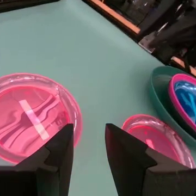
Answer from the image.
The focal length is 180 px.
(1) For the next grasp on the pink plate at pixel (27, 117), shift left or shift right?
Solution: Left
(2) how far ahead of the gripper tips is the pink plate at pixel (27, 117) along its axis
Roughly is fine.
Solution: Approx. 14 centimeters
